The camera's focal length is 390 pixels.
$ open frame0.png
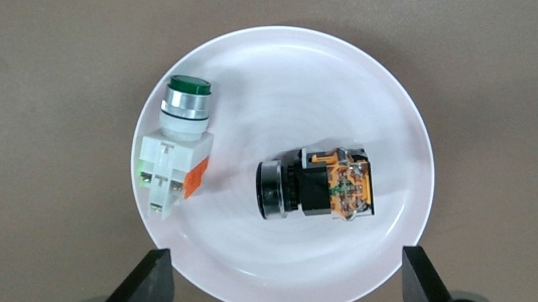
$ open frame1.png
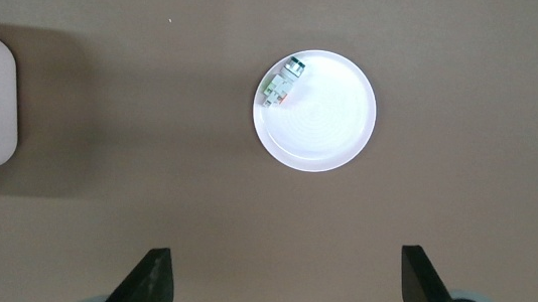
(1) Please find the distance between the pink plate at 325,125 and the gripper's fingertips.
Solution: 44.3 centimetres.
